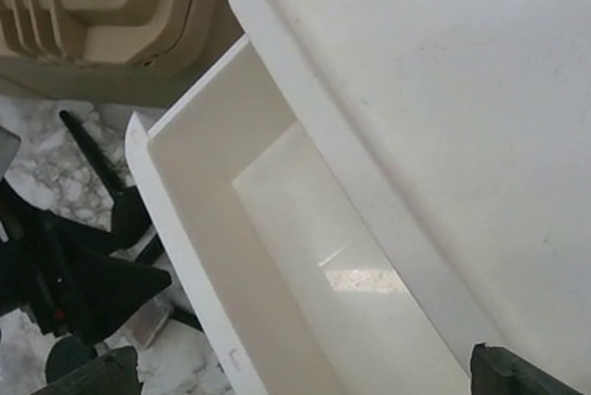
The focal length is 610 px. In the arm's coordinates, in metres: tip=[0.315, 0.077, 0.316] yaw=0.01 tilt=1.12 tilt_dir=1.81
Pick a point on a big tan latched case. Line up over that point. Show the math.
Big tan latched case: pixel (95, 3)
Where the gripper would land: (454, 377)
Gap right in the picture ~ -0.182 m
Gap up in the picture ~ 0.215 m
Picture right, in the arm's axes = (cos(yaw), sin(yaw)) = (cos(0.01), sin(0.01)) = (1.000, 0.010)
Picture up, in the arm's axes = (-sin(yaw), cos(yaw)) = (-0.010, 1.000)
Move = gap right * picture right + gap up * picture up = -0.182 * (1.000, 0.010) + 0.215 * (-0.010, 1.000) = (-0.184, 0.213) m
New position = tip + move = (0.315, 0.077) + (-0.184, 0.213) = (0.131, 0.290) m
Length of the move = sqrt((-0.184)**2 + 0.213**2) = 0.281 m
Lined up before the move (within 0.02 m)? 0.281 >= 0.02, so no
